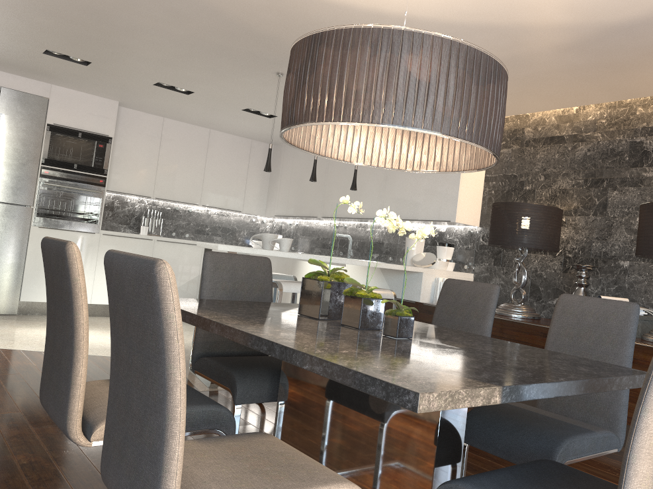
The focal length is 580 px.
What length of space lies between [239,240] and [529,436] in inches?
274

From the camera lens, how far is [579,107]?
486 cm

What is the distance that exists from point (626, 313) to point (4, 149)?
627cm

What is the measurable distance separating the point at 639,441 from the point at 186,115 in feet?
22.5

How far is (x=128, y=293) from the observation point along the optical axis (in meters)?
1.26

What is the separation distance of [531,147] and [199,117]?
13.3 feet

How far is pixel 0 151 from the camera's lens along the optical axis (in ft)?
20.9

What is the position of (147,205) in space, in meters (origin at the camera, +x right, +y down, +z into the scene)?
(-2.31, -0.51, 7.85)

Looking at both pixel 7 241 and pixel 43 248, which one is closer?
pixel 43 248

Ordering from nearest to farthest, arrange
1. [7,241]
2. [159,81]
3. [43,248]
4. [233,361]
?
[43,248], [233,361], [159,81], [7,241]

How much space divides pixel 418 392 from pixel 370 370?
20cm

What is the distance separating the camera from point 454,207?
547 centimetres

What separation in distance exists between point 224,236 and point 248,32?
4.64m

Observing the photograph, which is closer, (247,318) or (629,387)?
(629,387)

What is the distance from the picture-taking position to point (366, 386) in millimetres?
1268

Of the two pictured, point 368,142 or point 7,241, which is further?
point 7,241

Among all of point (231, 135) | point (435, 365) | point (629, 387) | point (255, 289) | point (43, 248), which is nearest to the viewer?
point (435, 365)

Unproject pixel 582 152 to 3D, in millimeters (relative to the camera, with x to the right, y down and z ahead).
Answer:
(2196, -794, 4789)

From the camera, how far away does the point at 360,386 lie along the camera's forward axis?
1285mm

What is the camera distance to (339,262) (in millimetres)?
4688

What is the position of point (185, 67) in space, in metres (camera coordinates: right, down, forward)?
(-1.22, -1.55, 5.22)

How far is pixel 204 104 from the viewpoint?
6.56 meters

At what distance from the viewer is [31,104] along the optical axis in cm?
652
